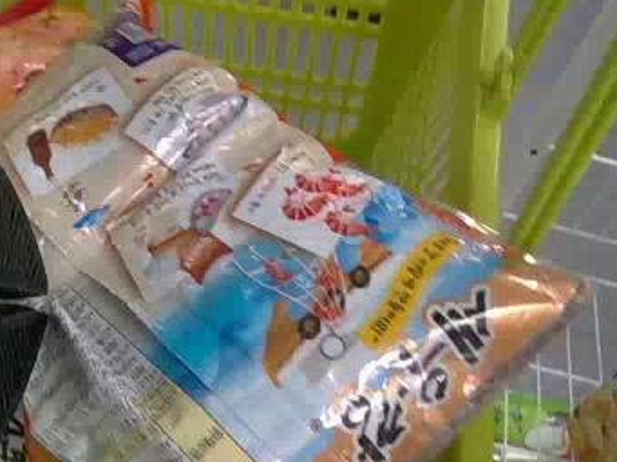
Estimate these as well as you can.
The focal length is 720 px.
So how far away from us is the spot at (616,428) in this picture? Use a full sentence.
As far as I can tell, the spot at (616,428) is 44.7 centimeters from the camera.
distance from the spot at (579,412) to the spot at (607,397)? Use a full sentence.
A straight line from the spot at (579,412) to the spot at (607,397) would be 2.8 centimeters long.
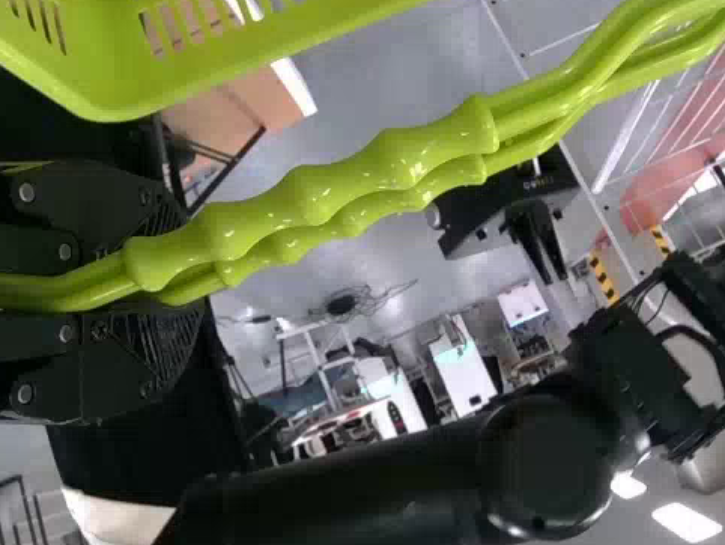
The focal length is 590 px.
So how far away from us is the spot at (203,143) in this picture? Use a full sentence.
As far as I can tell, the spot at (203,143) is 161.8 centimeters from the camera.
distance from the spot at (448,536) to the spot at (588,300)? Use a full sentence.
A straight line from the spot at (448,536) to the spot at (588,300) would be 628.0 centimeters long.
